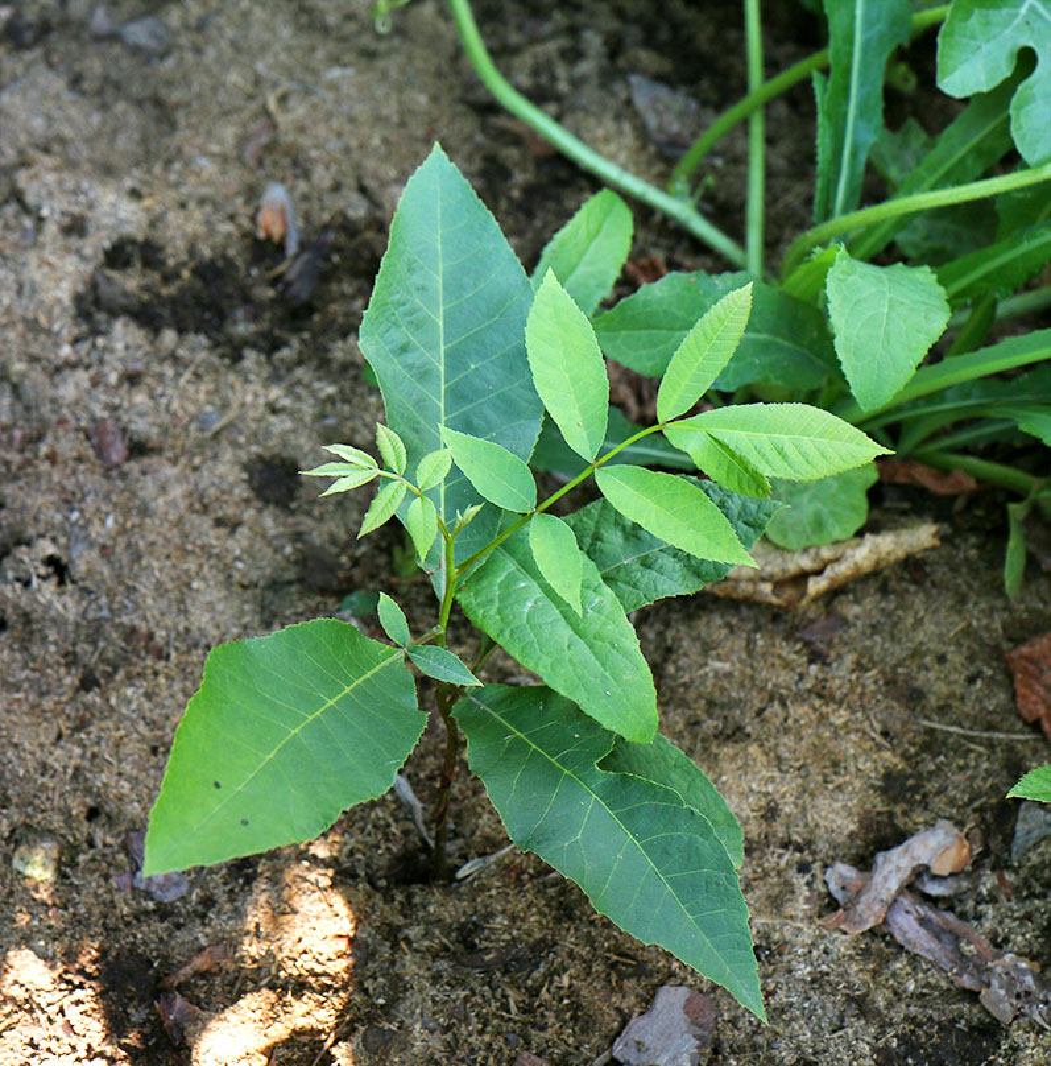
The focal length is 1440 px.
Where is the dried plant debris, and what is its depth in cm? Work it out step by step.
Position in the image: (819, 565)
Edge pixels: (708, 591), (935, 536)
Apparent span = sqrt((935 - 708)^2 + (591 - 536)^2) = 234 px
Real span: about 5.0 cm
Depth = focal length * real span / apparent span = 1440 * 5.0 / 234 = 30.8 cm
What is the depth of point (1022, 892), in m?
0.274
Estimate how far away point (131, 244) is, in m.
0.336
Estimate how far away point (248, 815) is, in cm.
21.8
